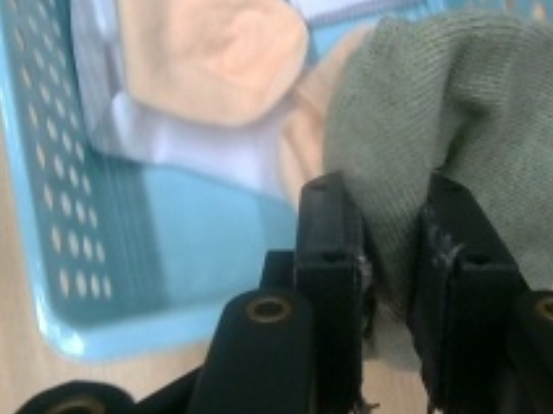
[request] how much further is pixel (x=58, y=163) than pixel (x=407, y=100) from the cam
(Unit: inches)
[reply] 5.3 inches.
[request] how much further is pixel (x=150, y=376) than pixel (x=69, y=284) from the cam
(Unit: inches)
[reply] 2.2 inches.
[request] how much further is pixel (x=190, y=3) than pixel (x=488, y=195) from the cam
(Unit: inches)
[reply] 6.3 inches.
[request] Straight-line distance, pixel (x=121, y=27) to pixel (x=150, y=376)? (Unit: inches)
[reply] 6.0 inches.
